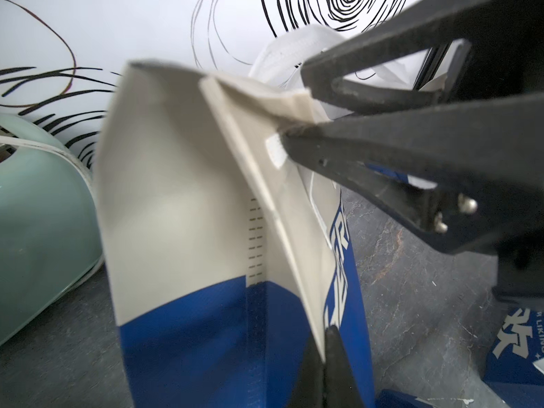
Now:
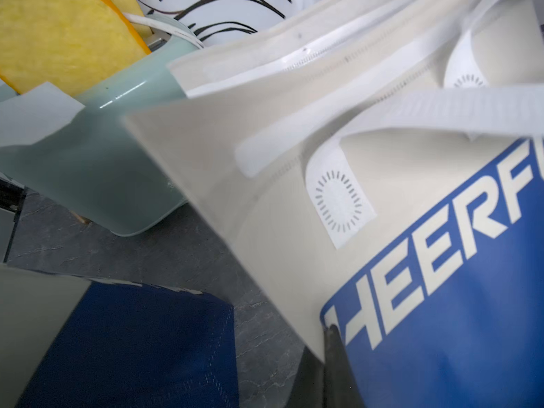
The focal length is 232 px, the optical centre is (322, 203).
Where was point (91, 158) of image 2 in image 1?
out of view
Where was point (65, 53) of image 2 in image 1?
out of view
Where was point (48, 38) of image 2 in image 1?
out of view
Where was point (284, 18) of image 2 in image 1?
hidden
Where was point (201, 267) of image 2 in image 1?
[75, 376]
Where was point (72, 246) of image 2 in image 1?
out of view
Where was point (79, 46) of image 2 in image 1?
out of view
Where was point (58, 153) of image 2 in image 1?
out of view
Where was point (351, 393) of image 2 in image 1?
on the gripper
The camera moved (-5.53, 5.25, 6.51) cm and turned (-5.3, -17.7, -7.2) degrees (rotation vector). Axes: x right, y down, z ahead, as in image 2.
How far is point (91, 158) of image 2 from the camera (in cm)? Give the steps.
Same point in image 1: out of view, so can't triangulate
Depth by eye ≈ 22.7 cm
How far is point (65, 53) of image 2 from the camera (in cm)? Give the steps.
Same point in image 1: out of view, so can't triangulate
Depth by eye ≈ 20.1 cm
